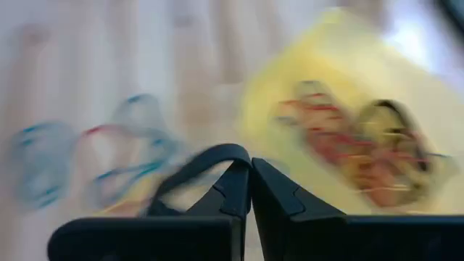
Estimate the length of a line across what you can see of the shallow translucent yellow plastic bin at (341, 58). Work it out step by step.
True size ≈ 25.5 cm
Edge pixels: (275, 59), (441, 188)
Size in the image = √((441 - 275)² + (188 - 59)²) = 210 px
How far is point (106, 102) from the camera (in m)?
0.247
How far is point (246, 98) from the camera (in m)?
0.280
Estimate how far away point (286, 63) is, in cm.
31.2
